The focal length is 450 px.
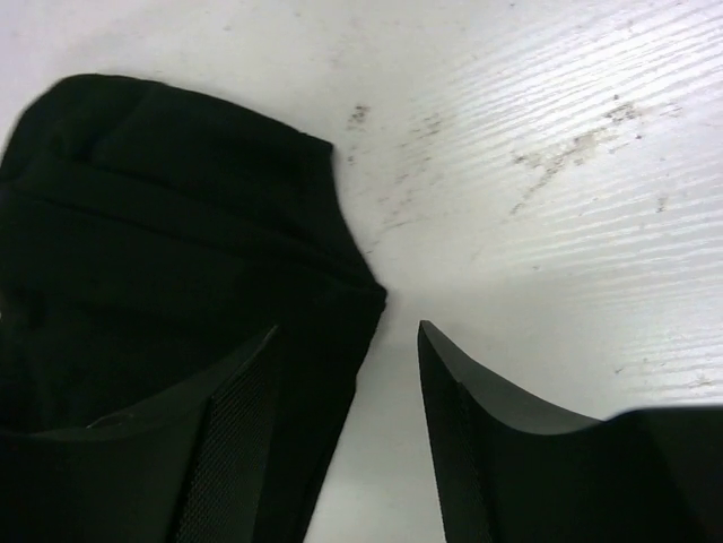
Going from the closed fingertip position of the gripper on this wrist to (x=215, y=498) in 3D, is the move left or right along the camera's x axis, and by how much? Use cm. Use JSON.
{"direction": "left", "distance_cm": 2.3}

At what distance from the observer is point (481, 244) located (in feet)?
0.575

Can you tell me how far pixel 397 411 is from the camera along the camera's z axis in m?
0.198

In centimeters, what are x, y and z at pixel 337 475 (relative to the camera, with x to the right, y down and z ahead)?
(-1.3, 9.6, 21.4)

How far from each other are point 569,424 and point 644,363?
11.9 cm

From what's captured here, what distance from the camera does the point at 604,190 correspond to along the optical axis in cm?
15.8

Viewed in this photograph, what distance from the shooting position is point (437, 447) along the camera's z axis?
4.38 inches

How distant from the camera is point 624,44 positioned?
5.89 inches

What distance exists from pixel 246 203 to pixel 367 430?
0.117 metres

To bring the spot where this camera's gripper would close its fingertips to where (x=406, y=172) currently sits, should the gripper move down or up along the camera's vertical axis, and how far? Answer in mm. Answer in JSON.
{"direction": "up", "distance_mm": 61}

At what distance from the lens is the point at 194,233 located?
203mm

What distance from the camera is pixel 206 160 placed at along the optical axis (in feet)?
0.656

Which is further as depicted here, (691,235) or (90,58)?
(90,58)

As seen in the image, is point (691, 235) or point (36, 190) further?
point (36, 190)

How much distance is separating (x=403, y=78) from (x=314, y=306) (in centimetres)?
10.1

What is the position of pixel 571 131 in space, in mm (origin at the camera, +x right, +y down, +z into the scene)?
(75, -52, 159)

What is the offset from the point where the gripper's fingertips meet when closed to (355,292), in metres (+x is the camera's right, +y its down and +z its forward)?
(0.001, -0.012, 0.042)

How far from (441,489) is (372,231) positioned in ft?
0.361

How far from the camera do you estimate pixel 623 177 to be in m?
0.155

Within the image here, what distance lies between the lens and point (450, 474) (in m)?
0.094

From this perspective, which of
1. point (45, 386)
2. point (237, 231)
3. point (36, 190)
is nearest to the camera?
point (237, 231)

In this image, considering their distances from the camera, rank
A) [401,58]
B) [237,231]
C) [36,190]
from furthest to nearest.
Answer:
[36,190]
[237,231]
[401,58]

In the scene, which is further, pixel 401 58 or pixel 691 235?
pixel 401 58

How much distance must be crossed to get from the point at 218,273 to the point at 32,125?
5.29 inches

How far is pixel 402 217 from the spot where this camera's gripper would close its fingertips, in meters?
0.060

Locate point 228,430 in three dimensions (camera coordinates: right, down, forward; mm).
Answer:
(-28, 32, 91)
